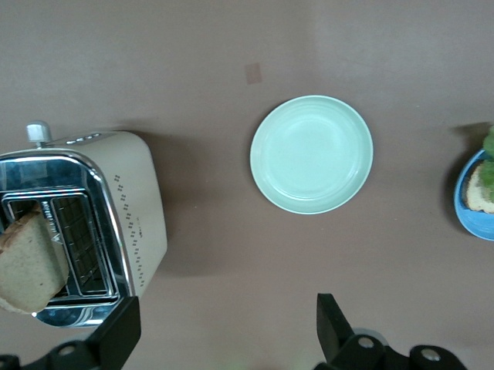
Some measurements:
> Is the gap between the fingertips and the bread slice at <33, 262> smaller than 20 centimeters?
no
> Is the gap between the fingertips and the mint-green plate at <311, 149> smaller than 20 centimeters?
no
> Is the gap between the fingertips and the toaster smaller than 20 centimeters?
no
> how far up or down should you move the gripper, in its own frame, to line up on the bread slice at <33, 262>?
down 4.5 centimeters
